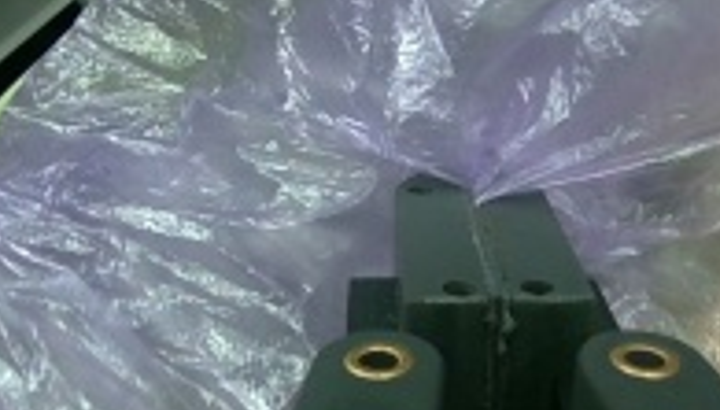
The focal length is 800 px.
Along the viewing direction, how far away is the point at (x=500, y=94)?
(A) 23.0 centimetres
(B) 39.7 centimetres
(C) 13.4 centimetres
C
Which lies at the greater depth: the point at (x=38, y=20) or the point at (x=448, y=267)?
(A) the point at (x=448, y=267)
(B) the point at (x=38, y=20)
B
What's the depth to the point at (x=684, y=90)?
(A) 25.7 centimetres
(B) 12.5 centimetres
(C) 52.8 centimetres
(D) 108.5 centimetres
B
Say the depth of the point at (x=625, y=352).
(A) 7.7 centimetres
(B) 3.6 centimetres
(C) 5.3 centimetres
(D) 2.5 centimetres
A
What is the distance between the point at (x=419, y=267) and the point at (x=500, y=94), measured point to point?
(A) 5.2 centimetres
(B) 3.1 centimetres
A
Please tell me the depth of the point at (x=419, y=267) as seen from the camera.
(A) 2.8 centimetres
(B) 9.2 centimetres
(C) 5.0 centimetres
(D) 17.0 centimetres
B
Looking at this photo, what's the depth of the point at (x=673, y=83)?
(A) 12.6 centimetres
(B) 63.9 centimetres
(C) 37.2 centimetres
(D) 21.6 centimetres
A
